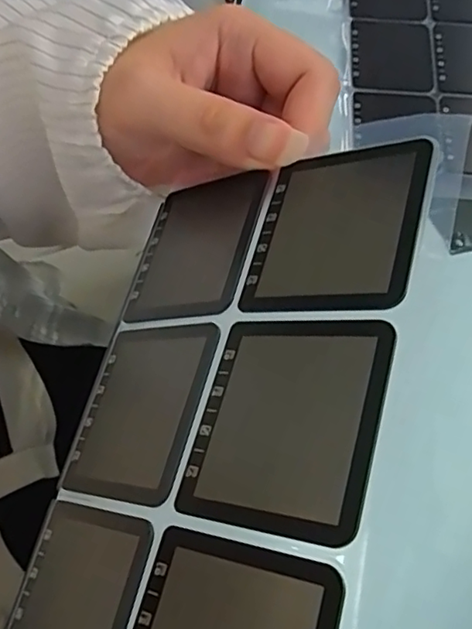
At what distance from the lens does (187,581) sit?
0.435 feet

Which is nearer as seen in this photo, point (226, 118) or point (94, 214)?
point (226, 118)

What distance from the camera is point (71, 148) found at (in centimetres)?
22.5

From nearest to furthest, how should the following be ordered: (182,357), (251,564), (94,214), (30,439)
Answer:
(251,564), (94,214), (182,357), (30,439)

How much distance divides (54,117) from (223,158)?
7.1 centimetres

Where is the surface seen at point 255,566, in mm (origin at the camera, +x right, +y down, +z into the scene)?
(4, 57, 126)

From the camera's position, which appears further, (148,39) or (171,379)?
(171,379)

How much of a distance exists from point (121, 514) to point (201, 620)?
0.04m

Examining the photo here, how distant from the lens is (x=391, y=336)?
0.14m

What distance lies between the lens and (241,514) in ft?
0.44

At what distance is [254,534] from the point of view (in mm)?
130

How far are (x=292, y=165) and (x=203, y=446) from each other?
0.09m

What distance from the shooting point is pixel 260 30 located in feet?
0.69

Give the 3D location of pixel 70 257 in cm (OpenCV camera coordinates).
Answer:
(-16.3, -5.5, 57.7)

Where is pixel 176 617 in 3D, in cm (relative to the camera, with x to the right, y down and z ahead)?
(-1.4, 7.1, 13.0)

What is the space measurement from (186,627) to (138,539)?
0.03 meters

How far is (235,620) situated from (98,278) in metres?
0.57

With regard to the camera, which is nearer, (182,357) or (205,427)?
(205,427)

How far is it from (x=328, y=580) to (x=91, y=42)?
194 mm

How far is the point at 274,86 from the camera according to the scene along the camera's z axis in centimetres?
20.9

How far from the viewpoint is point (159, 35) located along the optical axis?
214 millimetres

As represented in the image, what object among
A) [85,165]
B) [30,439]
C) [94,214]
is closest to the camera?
[85,165]

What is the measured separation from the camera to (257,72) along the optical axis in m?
0.21
